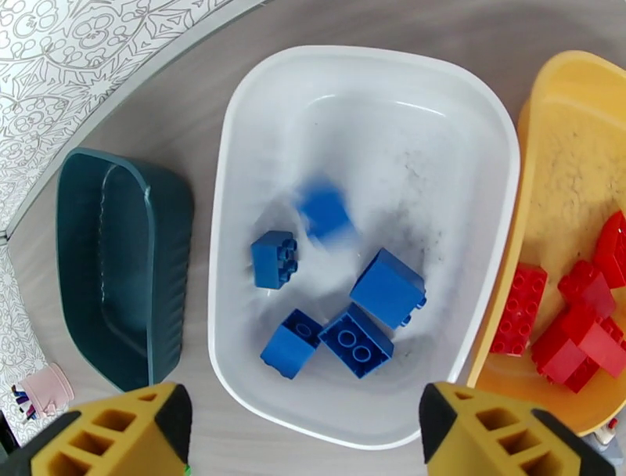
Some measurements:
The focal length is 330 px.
Width-wise, the small blue lego seen at (294, 340) comes in at 3 centimeters.
Weighing the teal bin seen at (124, 212) against the yellow bin seen at (572, 120) for camera distance, the nearer is the yellow bin.
